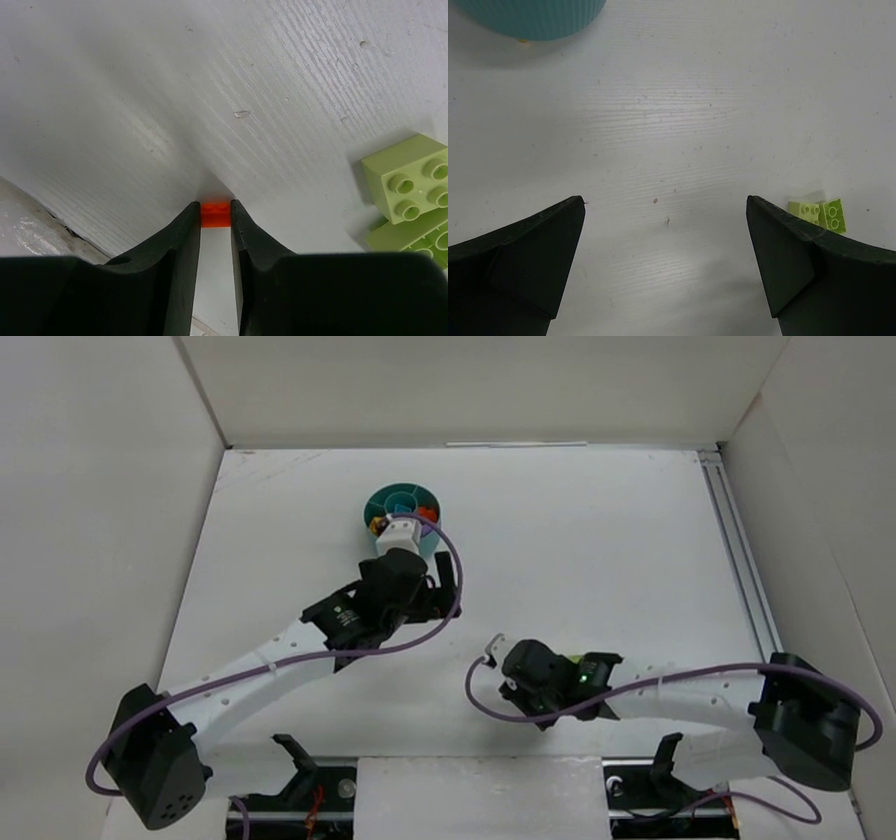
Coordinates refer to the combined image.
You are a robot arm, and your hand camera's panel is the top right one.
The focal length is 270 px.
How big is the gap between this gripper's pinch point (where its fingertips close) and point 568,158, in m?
0.155

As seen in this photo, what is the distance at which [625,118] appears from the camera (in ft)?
0.935

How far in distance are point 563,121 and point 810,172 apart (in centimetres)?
30.9

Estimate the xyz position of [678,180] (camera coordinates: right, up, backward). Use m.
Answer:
(0.004, -0.009, -0.303)

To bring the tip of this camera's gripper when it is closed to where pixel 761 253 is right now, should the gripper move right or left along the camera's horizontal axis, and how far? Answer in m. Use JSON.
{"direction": "right", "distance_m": 0.046}

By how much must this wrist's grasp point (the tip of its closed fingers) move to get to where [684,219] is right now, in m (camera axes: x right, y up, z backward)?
(0.018, -0.037, -0.156)

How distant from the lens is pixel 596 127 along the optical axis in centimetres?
27.5

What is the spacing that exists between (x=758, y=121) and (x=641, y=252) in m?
0.208

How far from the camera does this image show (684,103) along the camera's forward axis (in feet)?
1.003

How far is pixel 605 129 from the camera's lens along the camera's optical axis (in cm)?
27.8

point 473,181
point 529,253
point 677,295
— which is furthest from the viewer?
point 677,295

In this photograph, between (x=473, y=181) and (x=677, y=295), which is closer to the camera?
(x=473, y=181)

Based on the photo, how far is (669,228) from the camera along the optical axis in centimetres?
29.9

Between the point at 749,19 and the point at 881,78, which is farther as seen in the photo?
the point at 881,78

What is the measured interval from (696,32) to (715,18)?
31 mm

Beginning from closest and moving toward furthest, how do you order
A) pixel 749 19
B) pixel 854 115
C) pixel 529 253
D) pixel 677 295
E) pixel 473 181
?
pixel 529 253, pixel 473 181, pixel 677 295, pixel 749 19, pixel 854 115

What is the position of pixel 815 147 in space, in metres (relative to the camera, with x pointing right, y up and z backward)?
(0.191, 0.033, -0.366)

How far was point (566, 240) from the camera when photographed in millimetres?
129

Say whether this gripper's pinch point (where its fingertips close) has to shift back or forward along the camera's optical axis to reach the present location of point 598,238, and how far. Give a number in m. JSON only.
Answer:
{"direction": "forward", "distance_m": 0.126}

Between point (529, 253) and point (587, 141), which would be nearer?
point (529, 253)

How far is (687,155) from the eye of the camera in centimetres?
30.7

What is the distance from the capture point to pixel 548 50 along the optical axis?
0.261 metres

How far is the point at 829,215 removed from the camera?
346mm

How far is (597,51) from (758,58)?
0.193 m

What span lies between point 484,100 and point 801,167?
361 millimetres

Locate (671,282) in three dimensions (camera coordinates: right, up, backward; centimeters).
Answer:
(-0.3, -12.1, -30.0)

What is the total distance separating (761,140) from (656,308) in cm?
22.9
